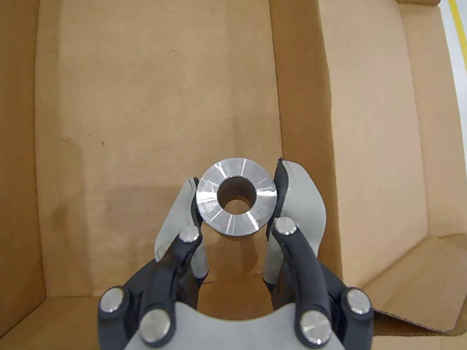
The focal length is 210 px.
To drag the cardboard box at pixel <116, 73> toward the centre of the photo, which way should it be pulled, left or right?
right
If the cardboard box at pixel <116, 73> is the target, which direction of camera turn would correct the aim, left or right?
left
